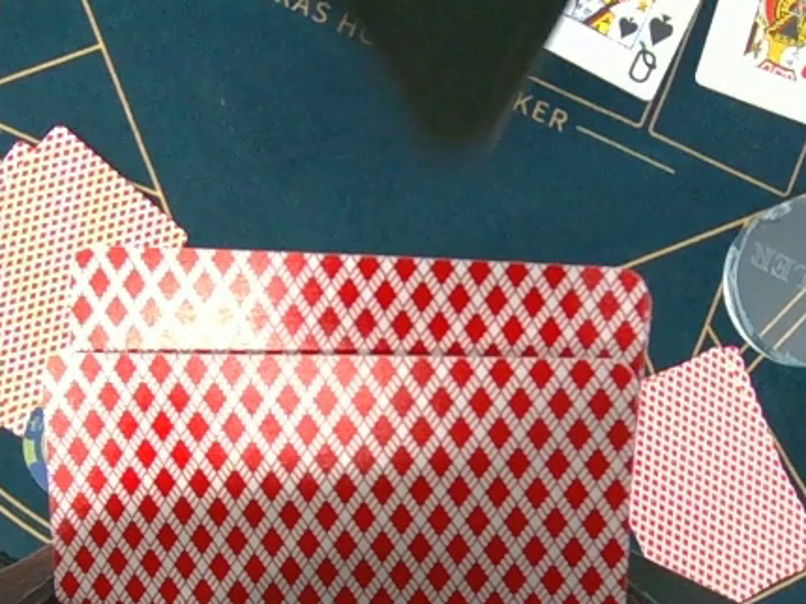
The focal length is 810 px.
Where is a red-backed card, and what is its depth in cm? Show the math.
Position in the image: (720, 520)
Opposite edges: (657, 373), (753, 595)
Span in pixels = sqrt((753 - 657)^2 + (595 - 373)^2) = 242 px
Actual span: about 9.0 cm
Depth = focal length * actual span / span in pixels = 810 * 9.0 / 242 = 30.1 cm
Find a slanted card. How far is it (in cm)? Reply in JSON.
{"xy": [791, 30], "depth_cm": 31.1}
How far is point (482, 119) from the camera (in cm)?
12.5
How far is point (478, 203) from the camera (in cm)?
30.1
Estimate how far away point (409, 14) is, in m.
0.112
